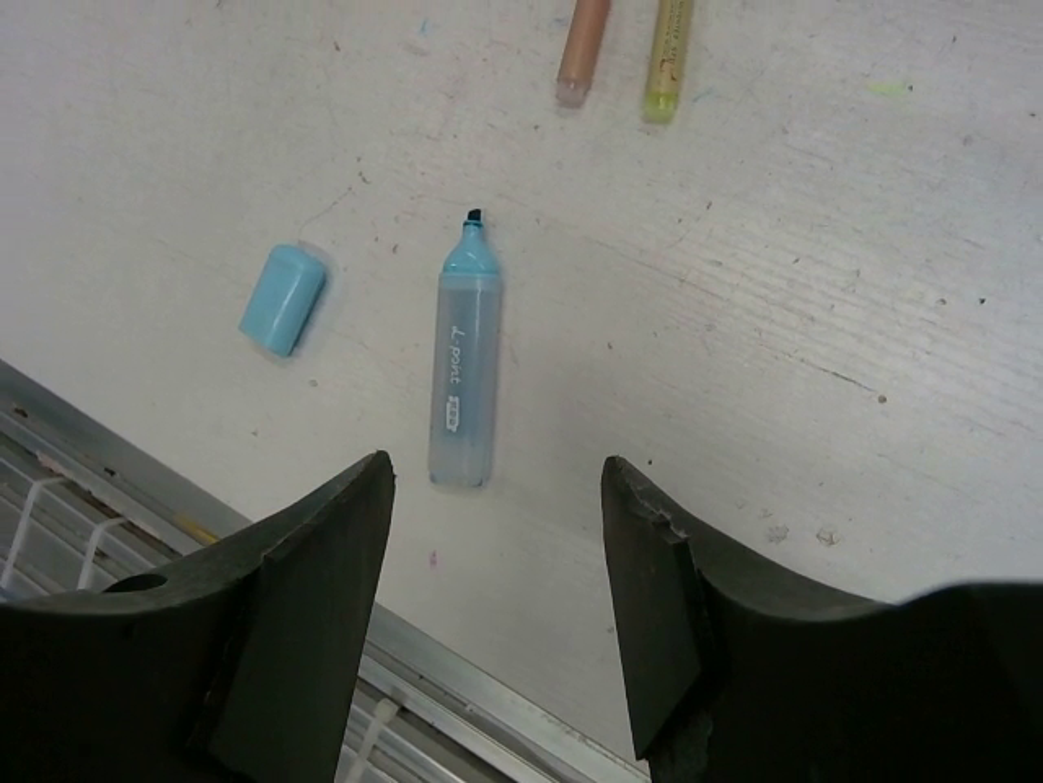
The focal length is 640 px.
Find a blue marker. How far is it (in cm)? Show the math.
Location: (468, 284)
Edge pixels: (458, 485), (474, 210)
Size in pixels = sqrt((474 - 458)^2 + (485 - 210)^2) = 275 px
Actual size ≈ 10.2 cm
Depth = focal length * actual size / size in pixels = 640 * 10.2 / 275 = 23.7 cm
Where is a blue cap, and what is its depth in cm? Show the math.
Location: (287, 289)
Edge pixels: (261, 346), (304, 252)
Size in pixels = sqrt((304 - 261)^2 + (346 - 252)^2) = 103 px
Actual size ≈ 4.1 cm
Depth = focal length * actual size / size in pixels = 640 * 4.1 / 103 = 25.5 cm
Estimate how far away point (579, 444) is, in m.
0.234
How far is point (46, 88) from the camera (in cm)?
31.4
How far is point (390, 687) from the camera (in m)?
0.275
